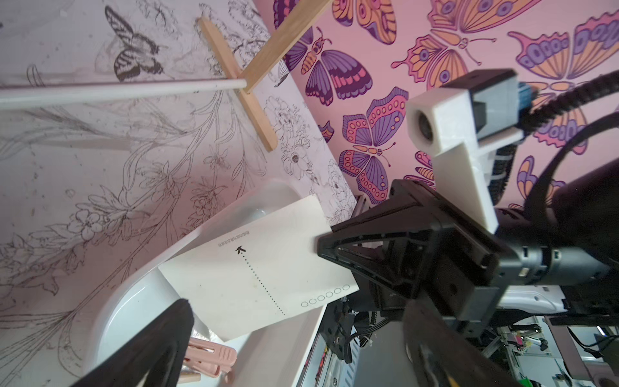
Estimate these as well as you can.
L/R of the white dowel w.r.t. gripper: left
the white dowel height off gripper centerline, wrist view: 7.2 centimeters up
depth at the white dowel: 20.2 centimeters
